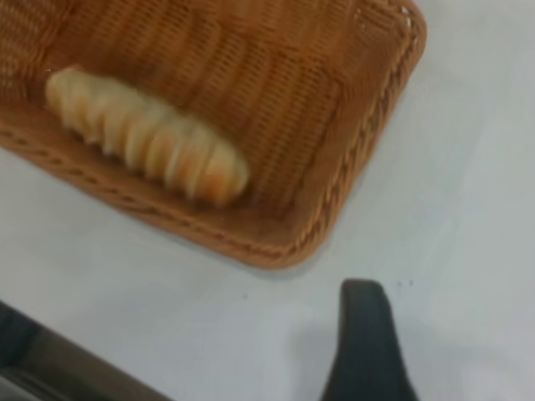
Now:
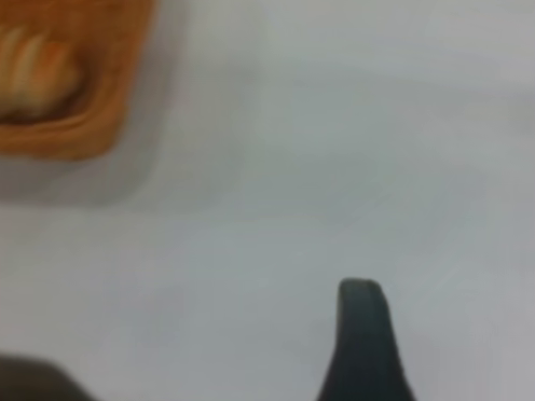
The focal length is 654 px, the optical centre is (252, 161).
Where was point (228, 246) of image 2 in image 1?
hidden
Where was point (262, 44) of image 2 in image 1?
[473, 162]
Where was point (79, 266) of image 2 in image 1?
[228, 333]
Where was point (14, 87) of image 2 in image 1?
[223, 157]
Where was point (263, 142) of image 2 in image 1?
[438, 274]
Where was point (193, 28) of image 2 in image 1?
[408, 118]
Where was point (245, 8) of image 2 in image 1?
[470, 112]
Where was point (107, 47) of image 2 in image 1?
[317, 117]
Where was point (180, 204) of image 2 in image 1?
[337, 307]
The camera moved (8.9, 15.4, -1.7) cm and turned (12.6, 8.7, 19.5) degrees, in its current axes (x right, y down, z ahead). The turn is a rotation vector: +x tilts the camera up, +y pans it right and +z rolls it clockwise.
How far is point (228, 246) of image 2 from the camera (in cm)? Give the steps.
Match in image 1: hidden, so can't triangulate
Depth ≈ 43.4 cm
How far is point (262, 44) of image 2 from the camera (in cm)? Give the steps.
Match in image 1: (473, 162)
Lens distortion: small
With the camera's turn undone = (473, 162) rotated by (-12.6, -8.7, -19.5) degrees = (383, 246)
Shift in y = 246 − 44 = 202 px
Pixels from centre = 246 − 161 = 85 px
Depth = (focal length × move down − pixels from centre × move ahead) / shift = (654 × 15.4 − 85 × (-1.7)) / 202 = (10071.6 − (-144.5)) / 202 = 10216.1 / 202 = 50.6 cm
